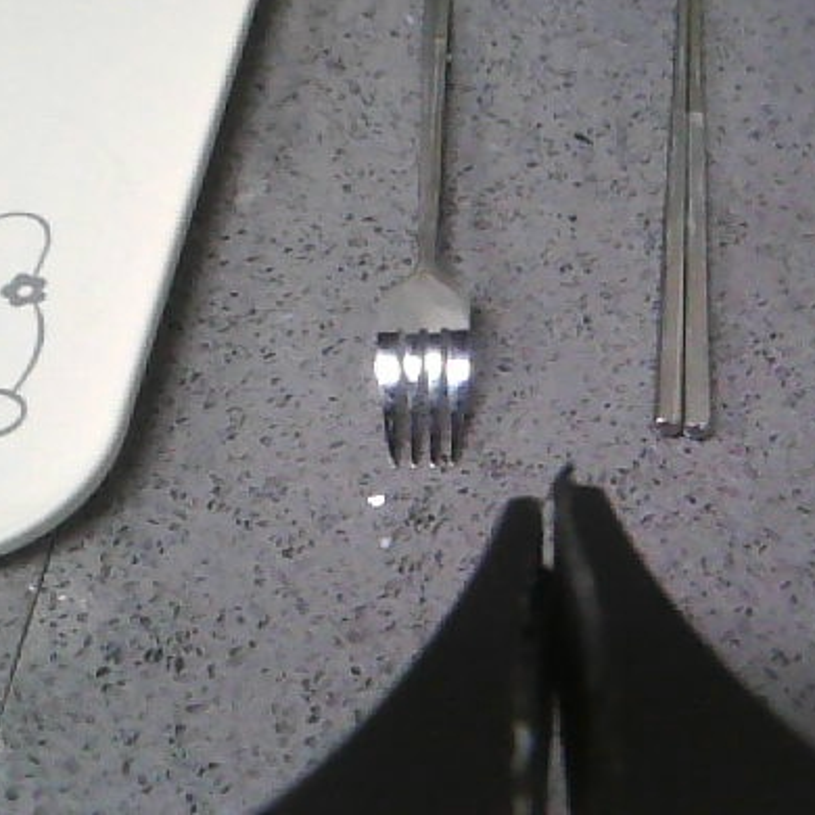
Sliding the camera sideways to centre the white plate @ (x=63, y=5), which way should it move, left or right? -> Left.
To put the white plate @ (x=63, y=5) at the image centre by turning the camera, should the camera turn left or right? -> Left.
